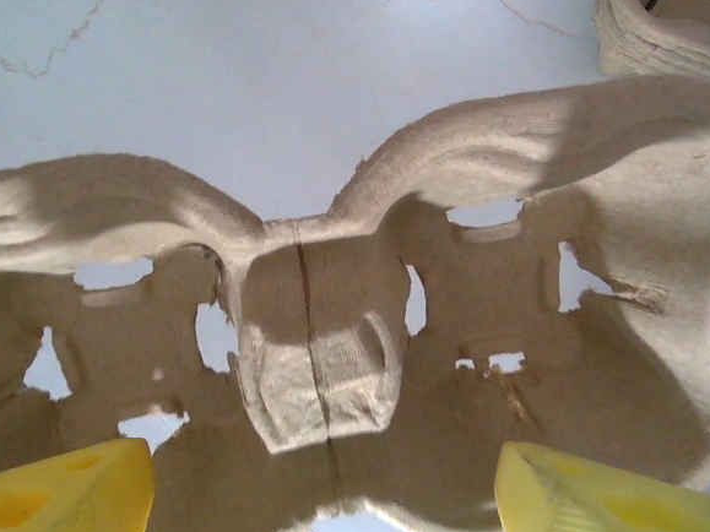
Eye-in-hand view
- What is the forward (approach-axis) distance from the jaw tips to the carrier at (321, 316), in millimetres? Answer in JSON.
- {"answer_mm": 16}
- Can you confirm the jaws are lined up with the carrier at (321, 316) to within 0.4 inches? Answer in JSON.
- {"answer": false}
